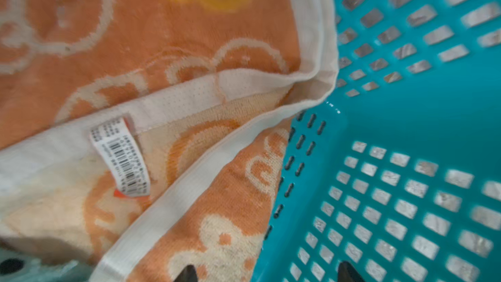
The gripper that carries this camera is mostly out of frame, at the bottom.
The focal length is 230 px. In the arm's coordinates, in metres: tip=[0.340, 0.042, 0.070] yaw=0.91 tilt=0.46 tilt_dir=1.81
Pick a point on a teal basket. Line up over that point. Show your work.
Teal basket: pixel (479, 131)
Spot straight below the gripper: (248, 240)
Gap right in the picture: about 0.094 m
Gap up in the picture: about 0.054 m
Picture right, in the arm's axes = (cos(yaw), sin(yaw)) = (cos(0.91), sin(0.91)) = (0.614, 0.790)
Picture up, in the arm's axes = (-sin(yaw), cos(yaw)) = (-0.790, 0.614)
Move = gap right * picture right + gap up * picture up = 0.094 * (0.614, 0.790) + 0.054 * (-0.790, 0.614) = (0.015, 0.107) m
New position = tip + move = (0.340, 0.042) + (0.015, 0.107) = (0.355, 0.149) m
Length of the move = sqrt(0.015^2 + 0.107^2) = 0.108 m
Lined up before the move (within 0.02 m)? 0.108 >= 0.02, so no
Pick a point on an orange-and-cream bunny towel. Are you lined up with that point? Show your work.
Orange-and-cream bunny towel: pixel (193, 39)
Spot straight below the gripper: (248, 240)
Gap right in the picture: about -0.024 m
Gap up in the picture: about 0.095 m
Picture right, in the arm's axes = (cos(yaw), sin(yaw)) = (cos(0.91), sin(0.91)) = (0.614, 0.790)
Picture up, in the arm's axes = (-sin(yaw), cos(yaw)) = (-0.790, 0.614)
Move = gap right * picture right + gap up * picture up = -0.024 * (0.614, 0.790) + 0.095 * (-0.790, 0.614) = (-0.090, 0.039) m
New position = tip + move = (0.340, 0.042) + (-0.090, 0.039) = (0.250, 0.081) m
Length of the move = sqrt((-0.090)^2 + 0.039^2) = 0.098 m
Lined up (within 0.02 m)? 0.098 >= 0.02, so no
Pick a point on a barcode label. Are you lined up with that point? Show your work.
Barcode label: pixel (120, 156)
Spot straight below the gripper: (248, 240)
Gap right in the picture: about -0.056 m
Gap up in the picture: about 0.045 m
Picture right, in the arm's axes = (cos(yaw), sin(yaw)) = (cos(0.91), sin(0.91)) = (0.614, 0.790)
Picture up, in the arm's axes = (-sin(yaw), cos(yaw)) = (-0.790, 0.614)
Move = gap right * picture right + gap up * picture up = -0.056 * (0.614, 0.790) + 0.045 * (-0.790, 0.614) = (-0.070, -0.017) m
New position = tip + move = (0.340, 0.042) + (-0.070, -0.017) = (0.270, 0.025) m
Length of the move = sqrt((-0.070)^2 + (-0.017)^2) = 0.072 m
Lined up (within 0.02 m)? 0.072 >= 0.02, so no
